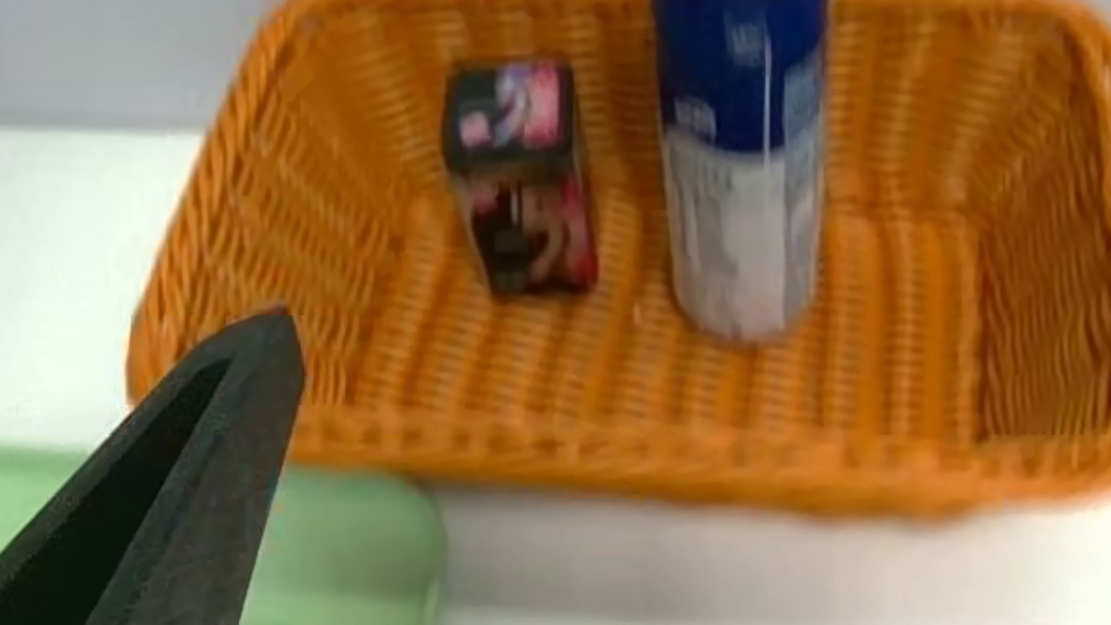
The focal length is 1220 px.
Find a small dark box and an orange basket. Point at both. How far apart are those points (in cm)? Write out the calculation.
Small dark box: at (516, 163), depth ≈ 38.2 cm
Orange basket: at (955, 392), depth ≈ 41.4 cm
Offset across the image ≈ 16.3 cm
Depth offset = 41.4 − 38.2 = 3.2 cm
Total distance = √(offset across the image² + depth offset²) = √(16.3² + 3.2²) = 16.6 cm
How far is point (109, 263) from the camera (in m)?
0.487
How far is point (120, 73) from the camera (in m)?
0.499
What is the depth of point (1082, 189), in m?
0.378
